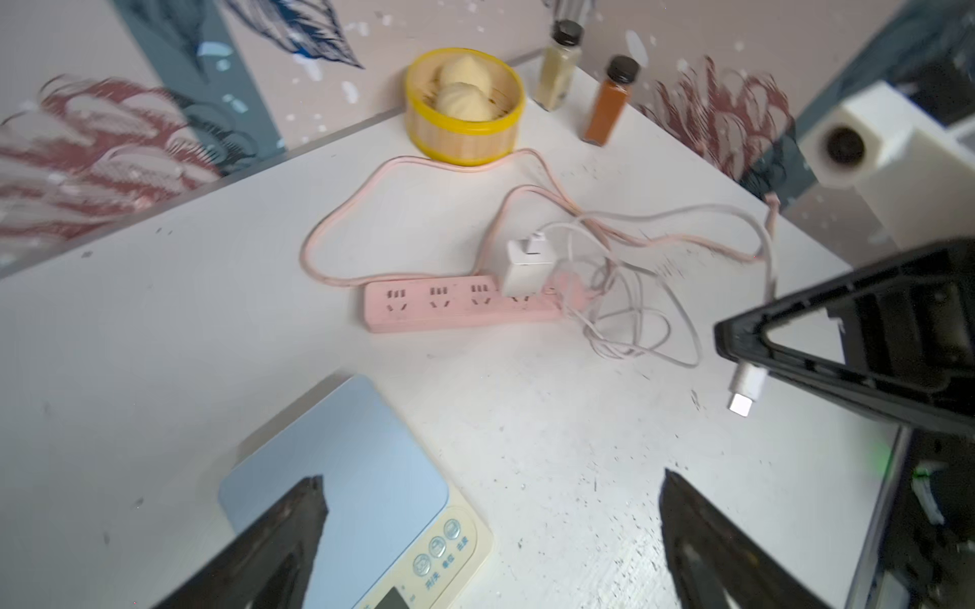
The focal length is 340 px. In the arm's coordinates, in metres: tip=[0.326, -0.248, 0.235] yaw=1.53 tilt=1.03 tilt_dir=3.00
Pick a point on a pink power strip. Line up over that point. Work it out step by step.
Pink power strip: pixel (408, 305)
Where the gripper would land: (444, 512)
Gap right in the image: about -0.046 m
Gap up in the image: about 0.164 m
Image right, in the arm's axes = (cos(yaw), sin(yaw)) = (cos(1.53), sin(1.53)) = (0.041, 0.999)
Image up, in the arm's axes = (-sin(yaw), cos(yaw)) = (-0.999, 0.041)
Move = gap right * image right + gap up * image up = -0.046 * (0.041, 0.999) + 0.164 * (-0.999, 0.041) = (-0.166, -0.039) m
New position = tip + move = (0.326, -0.248) + (-0.166, -0.039) = (0.160, -0.287) m
Length of the move = sqrt((-0.166)^2 + (-0.039)^2) = 0.171 m
Lined up to begin with (within 0.02 m)? 0.171 >= 0.02, so no
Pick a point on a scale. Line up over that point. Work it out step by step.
Scale: pixel (404, 544)
Where the gripper would land: (444, 512)
Gap right in the image: about -0.027 m
Gap up in the image: about -0.018 m
Image right, in the arm's axes = (cos(yaw), sin(yaw)) = (cos(1.53), sin(1.53)) = (0.041, 0.999)
Image up, in the arm's axes = (-sin(yaw), cos(yaw)) = (-0.999, 0.041)
Move = gap right * image right + gap up * image up = -0.027 * (0.041, 0.999) + (-0.018) * (-0.999, 0.041) = (0.017, -0.028) m
New position = tip + move = (0.326, -0.248) + (0.017, -0.028) = (0.343, -0.276) m
Length of the move = sqrt(0.017^2 + (-0.028)^2) = 0.033 m
Lined up to begin with (within 0.02 m)? 0.033 >= 0.02, so no
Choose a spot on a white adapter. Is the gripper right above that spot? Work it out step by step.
White adapter: pixel (533, 259)
Where the gripper would land: (444, 512)
Gap right in the image: about 0.066 m
Gap up in the image: about 0.185 m
Image right, in the arm's axes = (cos(yaw), sin(yaw)) = (cos(1.53), sin(1.53)) = (0.041, 0.999)
Image up, in the arm's axes = (-sin(yaw), cos(yaw)) = (-0.999, 0.041)
Move = gap right * image right + gap up * image up = 0.066 * (0.041, 0.999) + 0.185 * (-0.999, 0.041) = (-0.182, 0.074) m
New position = tip + move = (0.326, -0.248) + (-0.182, 0.074) = (0.144, -0.174) m
Length of the move = sqrt((-0.182)^2 + 0.074^2) = 0.196 m
Lined up (within 0.02 m)? 0.196 >= 0.02, so no
